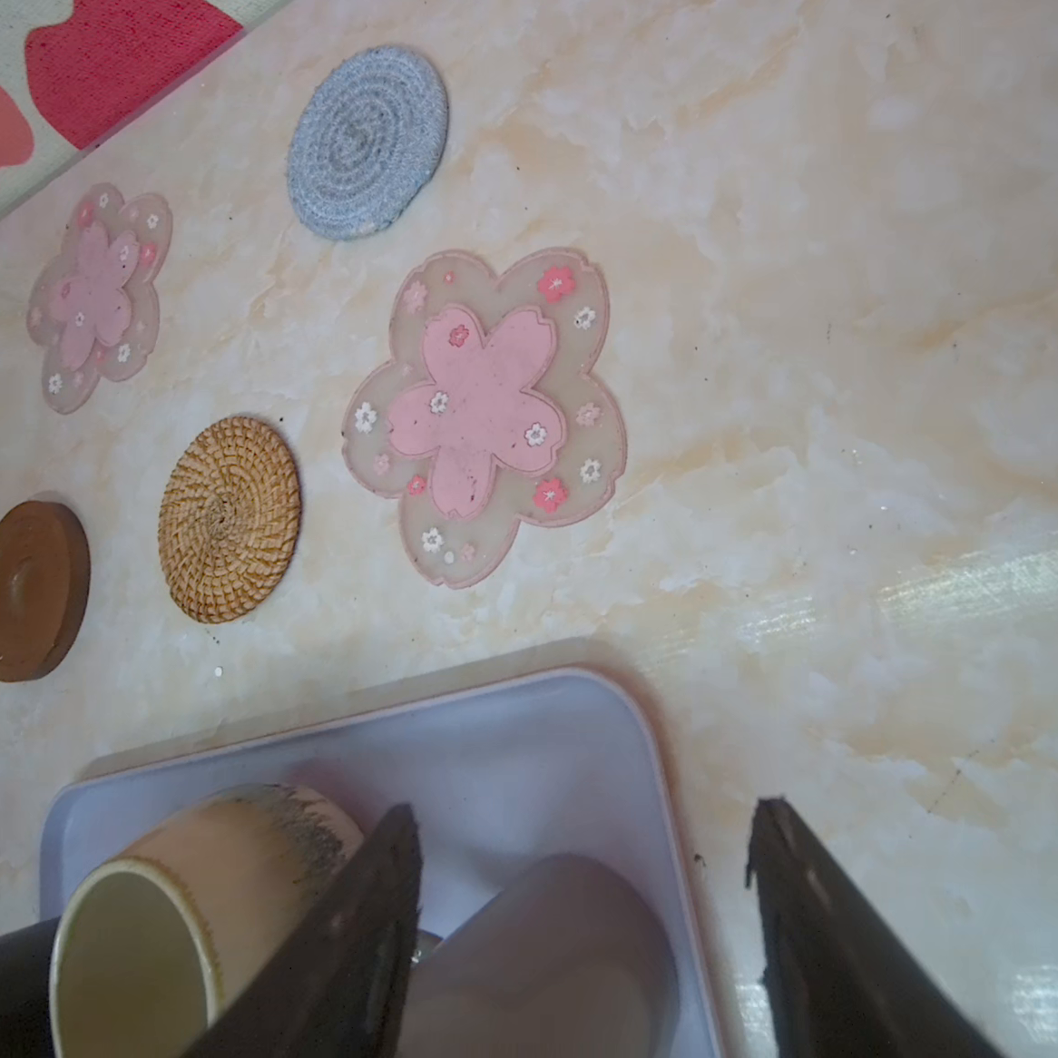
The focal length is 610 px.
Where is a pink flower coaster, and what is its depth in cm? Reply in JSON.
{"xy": [482, 432], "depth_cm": 28.5}
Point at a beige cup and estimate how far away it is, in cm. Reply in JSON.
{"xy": [204, 915], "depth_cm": 19.7}
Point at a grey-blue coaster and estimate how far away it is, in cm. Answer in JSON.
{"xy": [373, 125], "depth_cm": 33.3}
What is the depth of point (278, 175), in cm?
36.9
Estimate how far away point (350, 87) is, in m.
0.345
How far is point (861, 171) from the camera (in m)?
0.236
